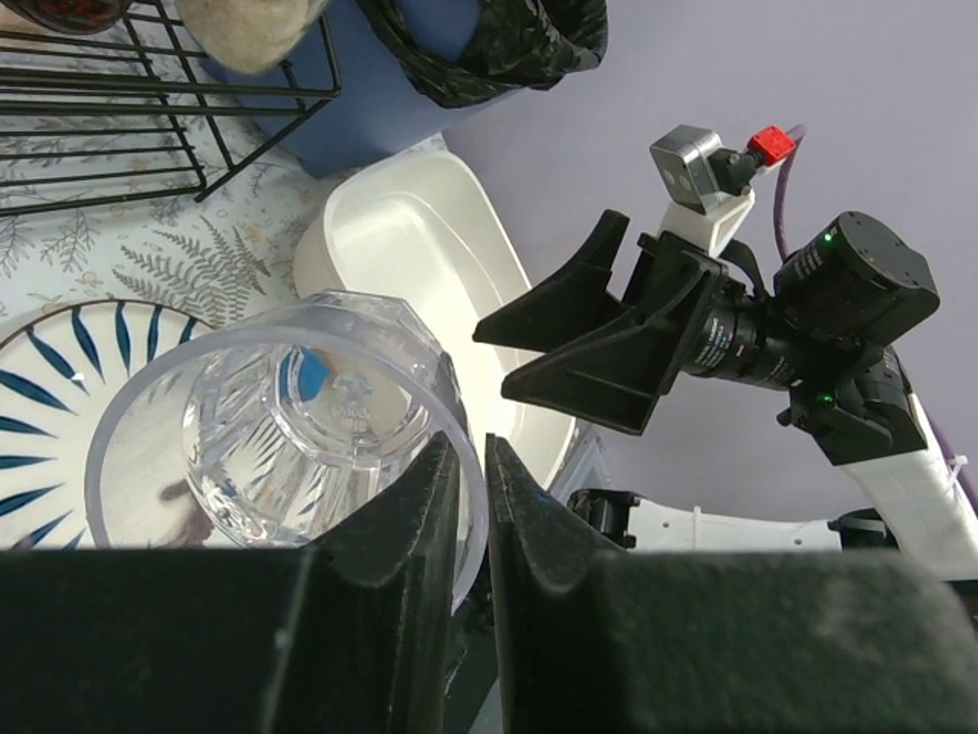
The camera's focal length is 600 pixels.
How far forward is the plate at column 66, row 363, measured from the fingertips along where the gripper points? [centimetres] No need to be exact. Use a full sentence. Projected onto the approach axis, the distance from the fingertips to the plate at column 66, row 363 comes to 15 centimeters.
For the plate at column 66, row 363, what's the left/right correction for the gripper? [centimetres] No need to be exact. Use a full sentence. The TCP must translate sideways to align with the plate at column 66, row 363, by 25 centimeters to the left.
